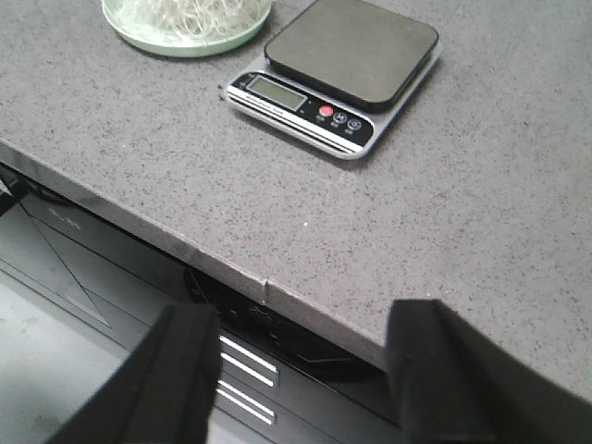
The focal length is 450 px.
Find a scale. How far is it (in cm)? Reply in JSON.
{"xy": [329, 82], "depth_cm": 41.1}
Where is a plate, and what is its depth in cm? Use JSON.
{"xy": [149, 42], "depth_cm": 45.9}
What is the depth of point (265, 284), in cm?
33.3
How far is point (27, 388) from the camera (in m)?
1.084
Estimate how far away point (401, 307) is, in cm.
11.8
